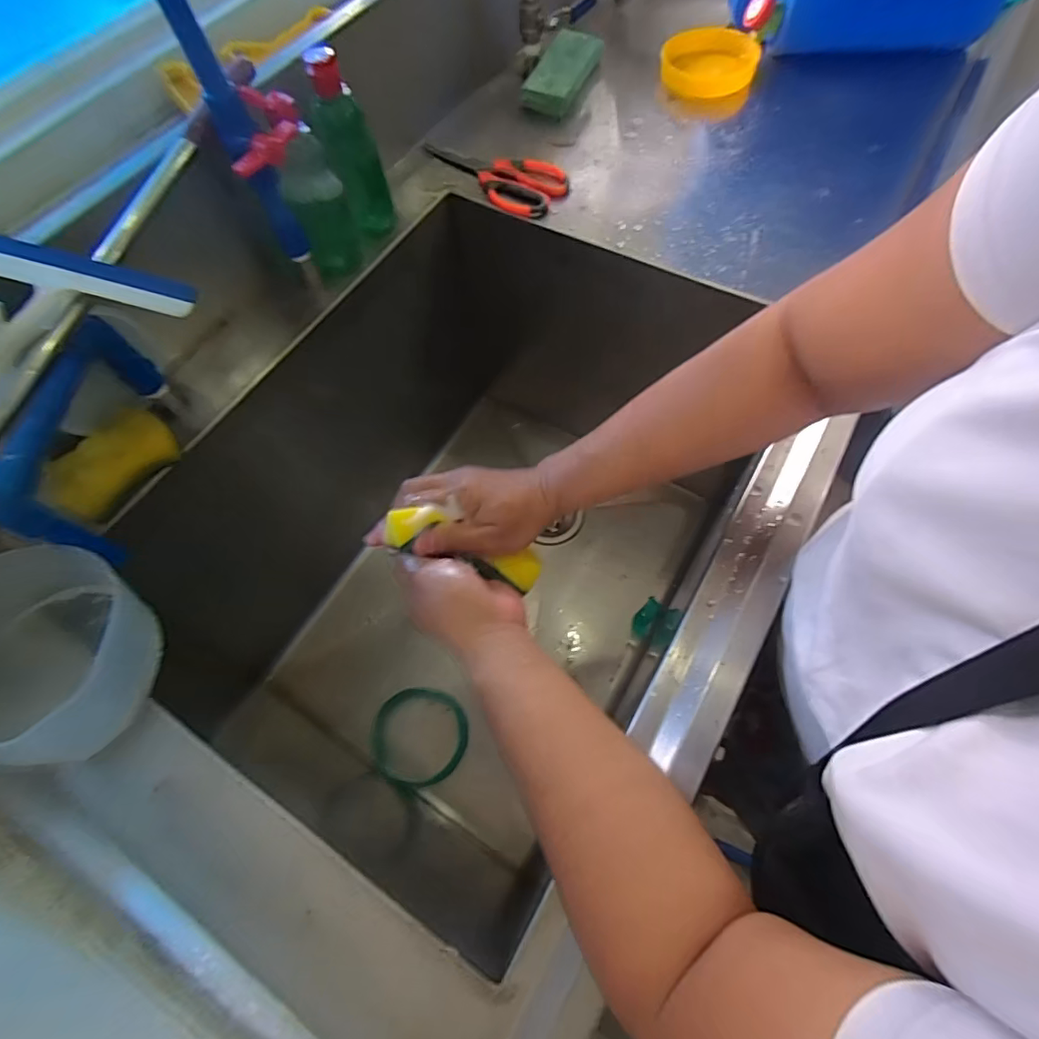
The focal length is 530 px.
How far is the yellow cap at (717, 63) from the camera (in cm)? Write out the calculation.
Edges: (659, 61), (760, 61)
Physical size ≈ 13.6 cm
Apparent size = 760 - 659 = 101 px
Depth = focal length * physical size / apparent size = 530 * 13.6 / 101 = 71.4 cm
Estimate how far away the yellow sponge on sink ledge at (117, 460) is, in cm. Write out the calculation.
Edges: (55, 510), (160, 417)
Physical size ≈ 12.6 cm
Apparent size = sqrt((160 - 55)^2 + (510 - 417)^2) = 140 px
Depth = focal length * physical size / apparent size = 530 * 12.6 / 140 = 47.7 cm
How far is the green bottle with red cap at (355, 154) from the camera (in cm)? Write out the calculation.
Edges: (307, 49), (391, 233)
Physical size ≈ 20.8 cm
Apparent size = sqrt((391 - 307)^2 + (233 - 49)^2) = 202 px
Depth = focal length * physical size / apparent size = 530 * 20.8 / 202 = 54.6 cm
